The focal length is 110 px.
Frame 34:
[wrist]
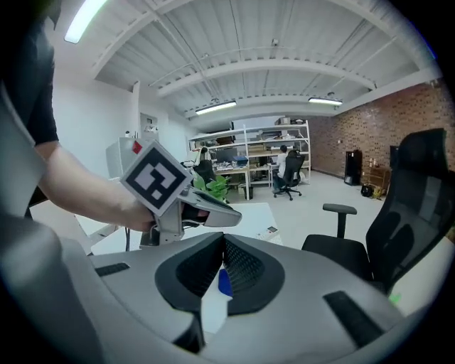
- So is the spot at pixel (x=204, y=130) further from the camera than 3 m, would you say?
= Yes
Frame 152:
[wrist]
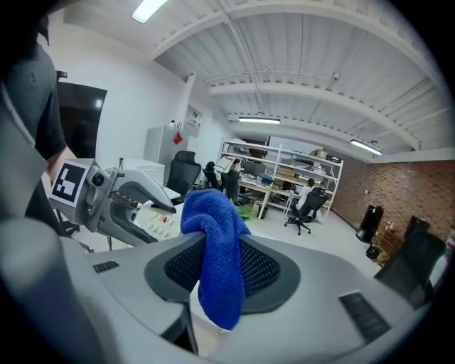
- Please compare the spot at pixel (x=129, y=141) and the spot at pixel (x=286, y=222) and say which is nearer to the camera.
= spot at pixel (x=129, y=141)
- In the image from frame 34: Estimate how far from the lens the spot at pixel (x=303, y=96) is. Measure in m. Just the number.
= 2.38
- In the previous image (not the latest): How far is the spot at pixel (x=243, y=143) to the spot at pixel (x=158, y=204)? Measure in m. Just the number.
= 3.25
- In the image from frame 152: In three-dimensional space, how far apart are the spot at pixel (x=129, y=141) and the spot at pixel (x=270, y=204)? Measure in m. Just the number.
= 3.66
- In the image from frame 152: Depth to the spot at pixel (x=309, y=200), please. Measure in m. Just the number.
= 1.79
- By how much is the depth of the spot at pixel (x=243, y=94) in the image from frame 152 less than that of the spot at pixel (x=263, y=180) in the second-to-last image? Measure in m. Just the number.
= 1.05
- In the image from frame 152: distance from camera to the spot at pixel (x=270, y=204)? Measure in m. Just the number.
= 3.11
